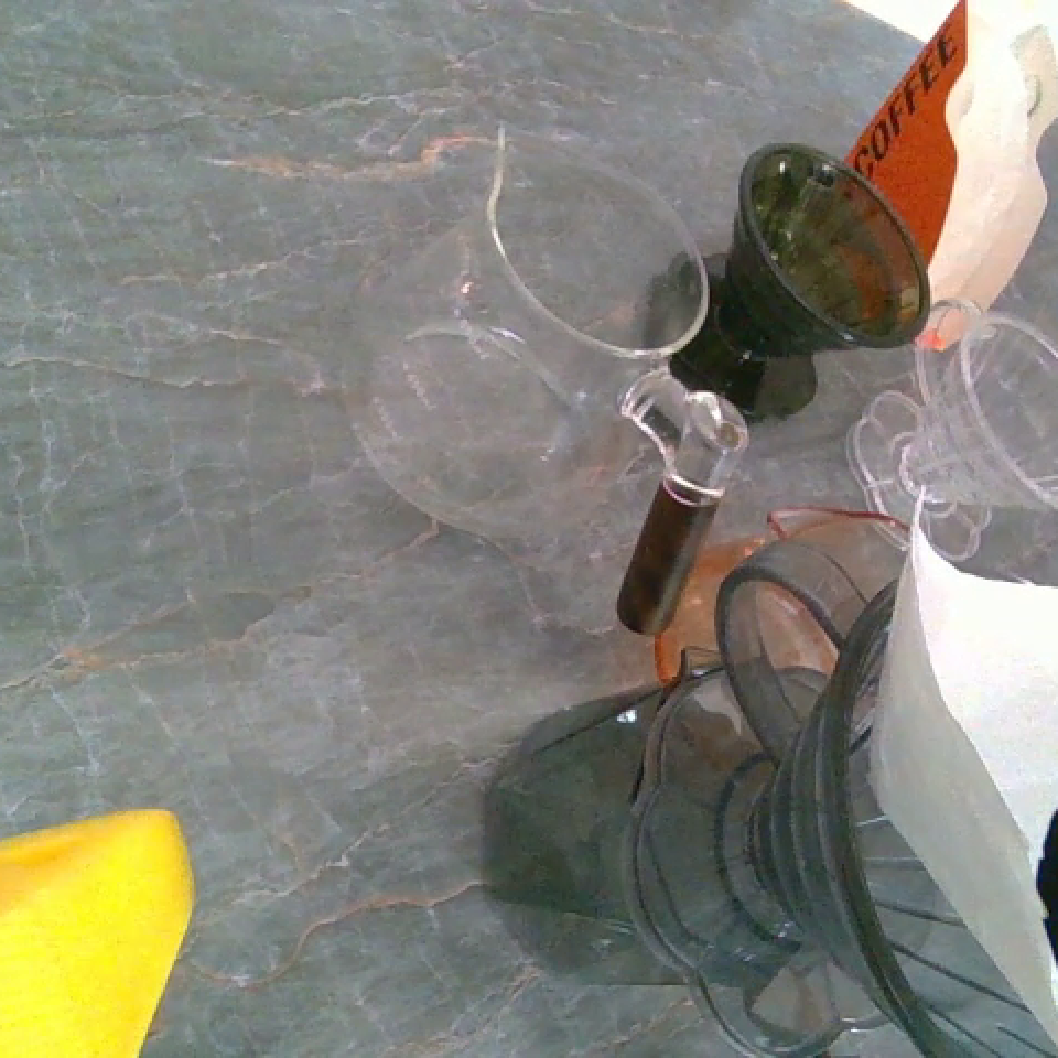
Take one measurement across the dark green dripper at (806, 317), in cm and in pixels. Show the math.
Real size ≈ 11.9 cm
Edge pixels: (768, 418), (860, 177)
Size in pixels = √((860 - 768)² + (418 - 177)²) = 258 px
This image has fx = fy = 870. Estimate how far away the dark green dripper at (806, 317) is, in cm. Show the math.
Distance from the camera = focal length · real size / size in pixels = 870 · 11.9 / 258 = 40.1 cm
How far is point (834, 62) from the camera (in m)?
0.61
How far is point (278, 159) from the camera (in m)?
0.35
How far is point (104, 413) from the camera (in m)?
0.28
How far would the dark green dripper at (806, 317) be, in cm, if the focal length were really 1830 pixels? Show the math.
Distance from the camera = focal length · real size / size in pixels = 1830 · 11.9 / 258 = 84.4 cm
